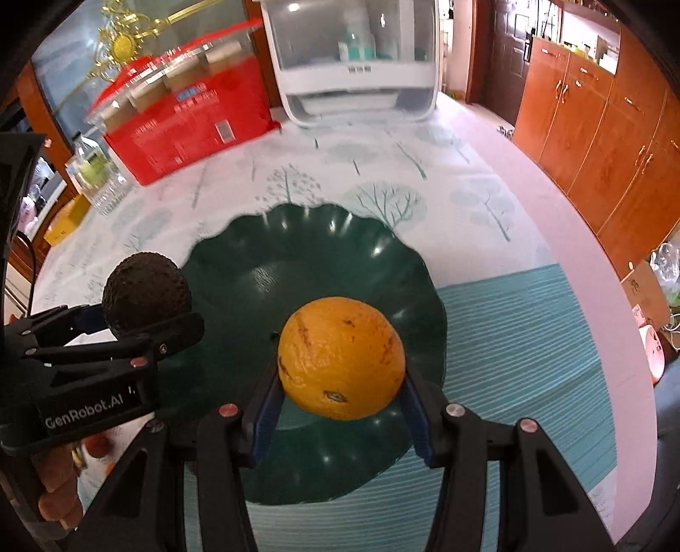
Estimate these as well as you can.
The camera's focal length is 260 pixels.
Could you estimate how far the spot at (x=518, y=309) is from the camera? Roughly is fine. From the lens, the spot at (x=518, y=309) is about 7 in away.
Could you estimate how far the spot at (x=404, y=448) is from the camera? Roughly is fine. From the lens, the spot at (x=404, y=448) is about 5 in away.
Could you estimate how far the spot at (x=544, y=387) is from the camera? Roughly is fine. From the lens, the spot at (x=544, y=387) is about 6 in away.
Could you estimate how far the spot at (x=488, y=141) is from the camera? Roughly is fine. From the lens, the spot at (x=488, y=141) is about 13 in away.
